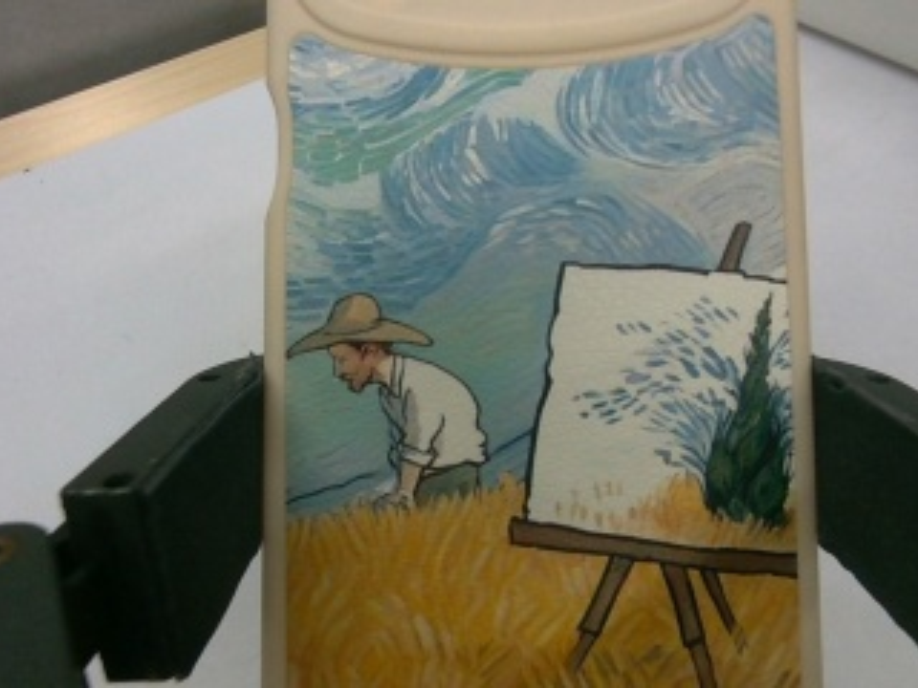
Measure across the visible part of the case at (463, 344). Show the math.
True size ≈ 7.2 cm
Endpoints: (265, 344), (807, 344)
Size in the image = 807 - 265 = 542 px
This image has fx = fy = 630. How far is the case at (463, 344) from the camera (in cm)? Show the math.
Distance = focal length × true size / size in the image = 630 × 7.2 / 542 = 8.4 cm
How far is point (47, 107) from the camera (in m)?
0.364
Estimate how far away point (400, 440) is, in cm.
8.0
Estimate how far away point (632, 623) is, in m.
0.081
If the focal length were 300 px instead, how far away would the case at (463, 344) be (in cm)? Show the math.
Distance = focal length × true size / size in the image = 300 × 7.2 / 542 = 4.0 cm
